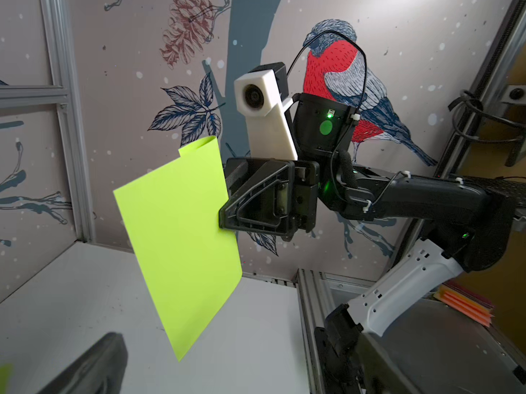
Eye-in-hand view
Lateral offset direction of the paper @ (169,204) relative to the TCP: left or right? Answer: left
How much higher or lower than the tool line is the paper @ (169,204), as seen by the wrist camera in mm? A rough figure will do. Answer: up 23 mm
How far does the paper @ (169,204) lie from the point of view of this shot in mm? A rough figure will do. Answer: 145 mm
